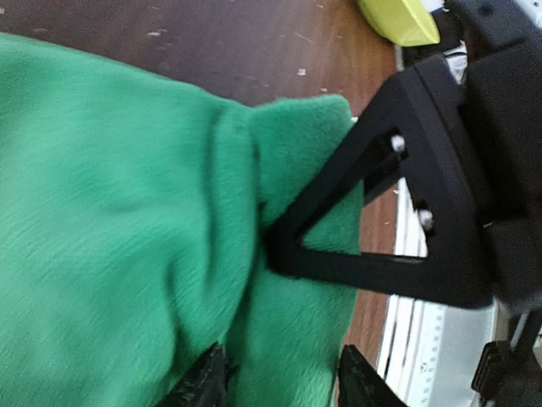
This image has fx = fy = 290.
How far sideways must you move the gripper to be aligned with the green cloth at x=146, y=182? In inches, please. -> 1.8 inches left
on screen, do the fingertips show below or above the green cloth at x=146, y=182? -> below
